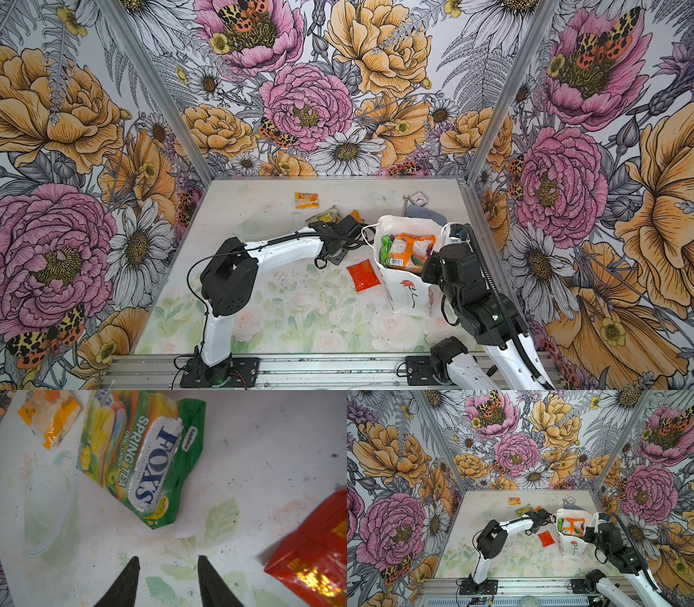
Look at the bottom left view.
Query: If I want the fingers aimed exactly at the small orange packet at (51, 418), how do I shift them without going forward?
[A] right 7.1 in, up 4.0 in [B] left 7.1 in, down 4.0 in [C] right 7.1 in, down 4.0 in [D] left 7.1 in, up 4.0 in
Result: D
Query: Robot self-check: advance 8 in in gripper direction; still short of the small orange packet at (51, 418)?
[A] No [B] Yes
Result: A
